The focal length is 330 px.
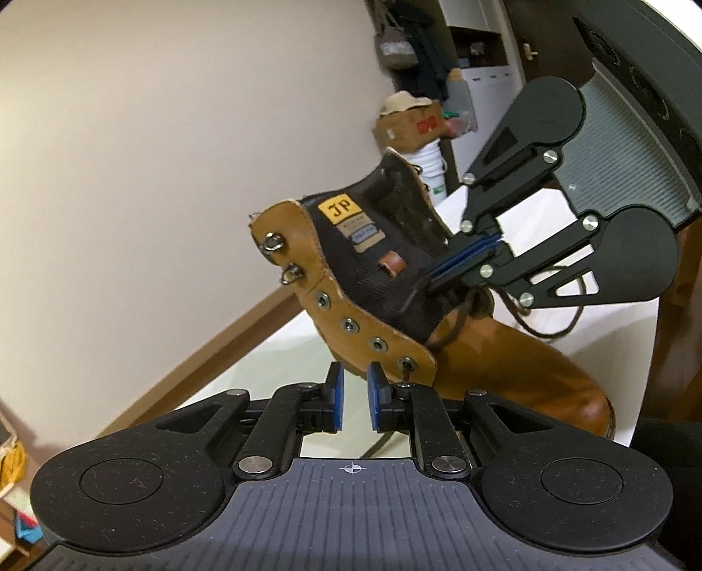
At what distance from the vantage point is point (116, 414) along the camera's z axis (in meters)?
1.335

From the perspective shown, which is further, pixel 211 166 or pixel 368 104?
pixel 368 104

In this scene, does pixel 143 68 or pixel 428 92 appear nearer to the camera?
pixel 143 68

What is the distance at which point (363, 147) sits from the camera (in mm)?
2042

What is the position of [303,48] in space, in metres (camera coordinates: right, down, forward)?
(-0.296, -1.415, 1.525)

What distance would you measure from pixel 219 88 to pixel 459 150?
1.667m

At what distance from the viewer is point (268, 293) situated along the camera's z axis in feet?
6.170

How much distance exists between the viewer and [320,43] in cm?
158.2

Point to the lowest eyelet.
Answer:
(407, 363)

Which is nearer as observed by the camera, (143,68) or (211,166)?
(143,68)

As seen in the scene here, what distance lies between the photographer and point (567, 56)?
2.022m

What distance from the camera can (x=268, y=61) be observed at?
56.21 inches

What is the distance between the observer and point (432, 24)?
1805 mm

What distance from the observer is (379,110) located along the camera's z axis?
2.037 metres

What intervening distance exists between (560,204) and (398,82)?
2088 mm

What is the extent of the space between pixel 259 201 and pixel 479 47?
2.717m

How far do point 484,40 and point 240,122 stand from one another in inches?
104.08

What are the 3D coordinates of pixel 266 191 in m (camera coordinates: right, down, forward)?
(-0.475, -0.534, 1.692)
